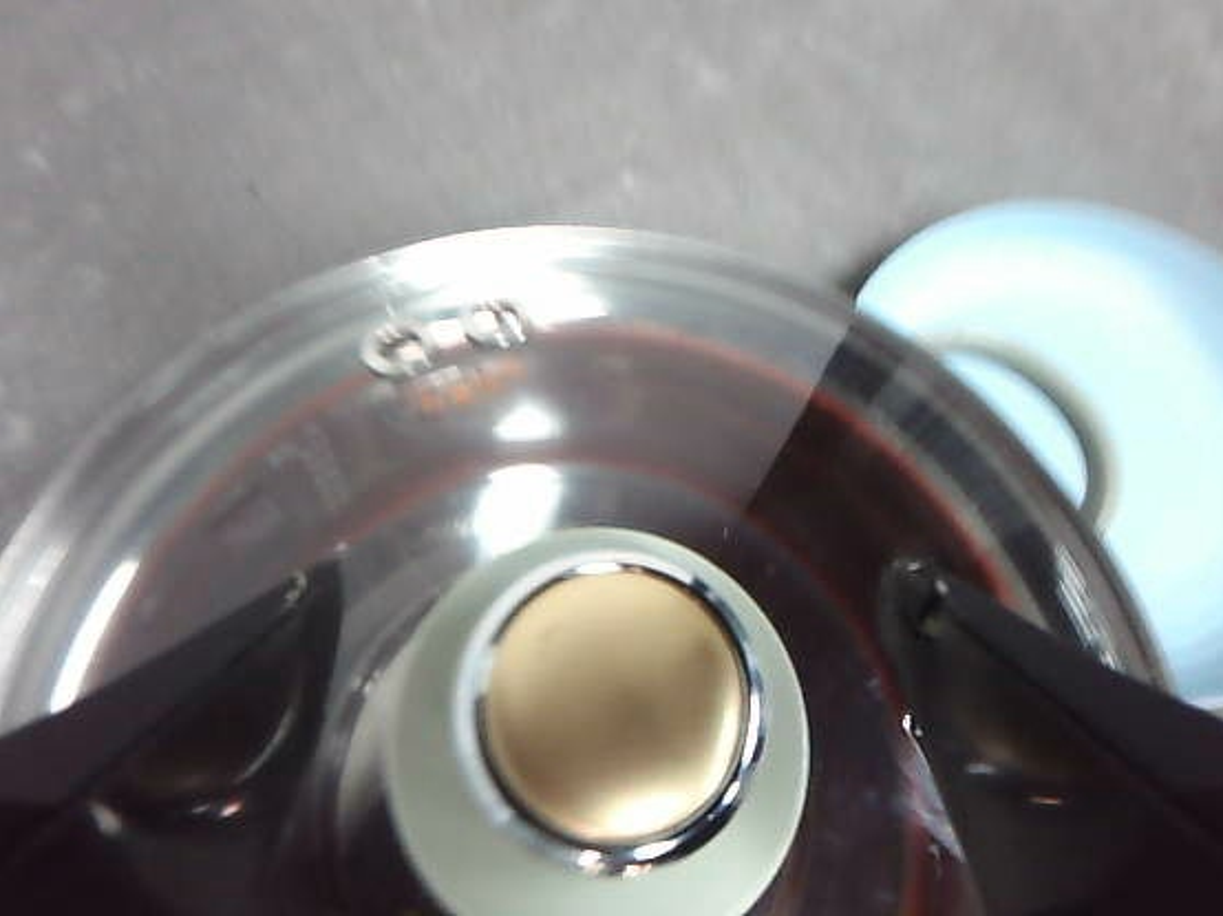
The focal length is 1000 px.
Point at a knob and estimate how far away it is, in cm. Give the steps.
Location: (614, 707)
Edges: (495, 770), (734, 640)
Apparent span = √((734 - 495)² + (770 - 640)²) = 272 px
True span ≈ 4.1 cm
Depth = focal length × true span / apparent span = 1000 × 4.1 / 272 = 15.1 cm
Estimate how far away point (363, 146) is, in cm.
43.3
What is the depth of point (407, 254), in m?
0.251
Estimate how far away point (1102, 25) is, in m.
0.507
